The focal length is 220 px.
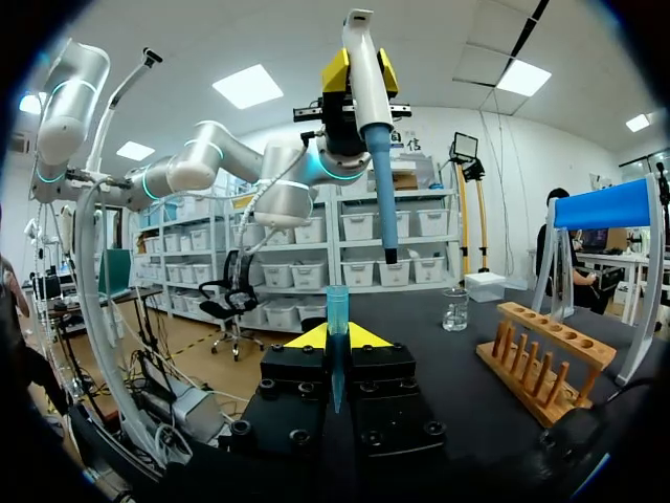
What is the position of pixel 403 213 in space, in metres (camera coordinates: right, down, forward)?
(0.560, -0.276, 1.866)

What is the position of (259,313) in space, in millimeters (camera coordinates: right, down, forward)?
(-838, 718, 2119)

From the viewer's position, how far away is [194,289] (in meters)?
2.667

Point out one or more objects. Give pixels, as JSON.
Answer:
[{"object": "glass beaker", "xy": [454, 308]}, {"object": "rack", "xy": [544, 351]}]

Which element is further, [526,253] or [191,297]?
[191,297]

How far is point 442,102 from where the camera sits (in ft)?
7.032

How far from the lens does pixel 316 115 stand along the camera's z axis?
0.214m

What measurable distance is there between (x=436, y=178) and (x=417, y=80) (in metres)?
1.166

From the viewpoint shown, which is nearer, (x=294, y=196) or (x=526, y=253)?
(x=294, y=196)

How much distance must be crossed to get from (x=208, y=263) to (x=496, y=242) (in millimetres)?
3693

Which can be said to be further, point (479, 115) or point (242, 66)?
point (479, 115)

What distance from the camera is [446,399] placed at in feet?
0.667

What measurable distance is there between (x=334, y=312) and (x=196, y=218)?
278.2 centimetres

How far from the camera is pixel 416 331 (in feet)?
1.430

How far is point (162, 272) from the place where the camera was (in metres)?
2.460

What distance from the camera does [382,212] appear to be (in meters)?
0.132

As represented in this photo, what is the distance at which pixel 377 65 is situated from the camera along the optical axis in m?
0.119

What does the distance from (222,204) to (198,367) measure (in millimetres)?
1827
